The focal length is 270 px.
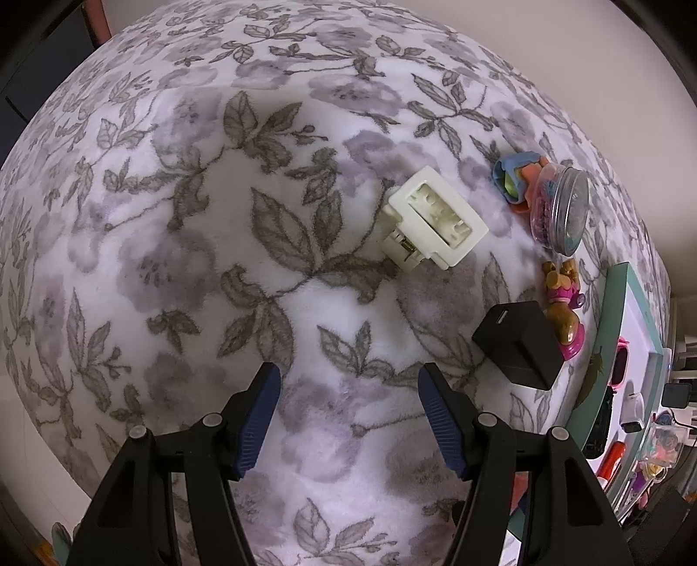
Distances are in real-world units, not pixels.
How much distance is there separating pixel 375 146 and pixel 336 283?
0.330ft

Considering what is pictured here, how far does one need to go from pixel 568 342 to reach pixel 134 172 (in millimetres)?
326

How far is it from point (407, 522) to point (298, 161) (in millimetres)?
252

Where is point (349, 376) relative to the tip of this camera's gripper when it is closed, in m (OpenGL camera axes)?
(0.001, -0.007, -0.010)

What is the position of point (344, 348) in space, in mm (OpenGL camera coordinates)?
(-2, -26, -142)

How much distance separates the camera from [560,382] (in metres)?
0.163

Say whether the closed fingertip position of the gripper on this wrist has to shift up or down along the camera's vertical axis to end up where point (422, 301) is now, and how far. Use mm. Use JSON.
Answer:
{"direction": "up", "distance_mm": 34}

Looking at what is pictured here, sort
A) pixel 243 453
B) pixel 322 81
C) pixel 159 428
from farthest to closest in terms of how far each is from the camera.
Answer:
pixel 322 81 → pixel 159 428 → pixel 243 453

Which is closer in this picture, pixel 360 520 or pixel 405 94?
pixel 360 520

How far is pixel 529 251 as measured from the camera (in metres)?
0.171

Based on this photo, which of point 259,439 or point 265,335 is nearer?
point 259,439

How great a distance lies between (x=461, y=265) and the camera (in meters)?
0.159

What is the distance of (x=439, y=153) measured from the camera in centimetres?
16.9

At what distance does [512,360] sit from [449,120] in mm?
191

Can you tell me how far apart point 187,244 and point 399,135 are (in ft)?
0.528

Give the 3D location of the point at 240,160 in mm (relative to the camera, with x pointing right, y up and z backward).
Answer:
(-69, 90, -146)

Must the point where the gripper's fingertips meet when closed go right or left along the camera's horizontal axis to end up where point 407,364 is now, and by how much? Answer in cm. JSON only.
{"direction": "right", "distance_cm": 3.5}

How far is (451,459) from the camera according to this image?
0.072 metres

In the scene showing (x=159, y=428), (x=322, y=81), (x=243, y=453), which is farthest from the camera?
(x=322, y=81)

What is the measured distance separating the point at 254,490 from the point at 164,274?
14.0 centimetres

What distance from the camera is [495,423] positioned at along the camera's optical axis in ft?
0.229

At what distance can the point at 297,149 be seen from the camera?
6.01 inches

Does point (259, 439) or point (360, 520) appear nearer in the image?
point (259, 439)

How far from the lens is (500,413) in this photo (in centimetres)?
15.2

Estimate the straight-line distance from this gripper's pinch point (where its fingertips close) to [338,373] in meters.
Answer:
0.012

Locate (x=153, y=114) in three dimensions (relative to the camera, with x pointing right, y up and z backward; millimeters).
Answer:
(-162, 154, -137)

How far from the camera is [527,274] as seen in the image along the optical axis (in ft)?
0.551
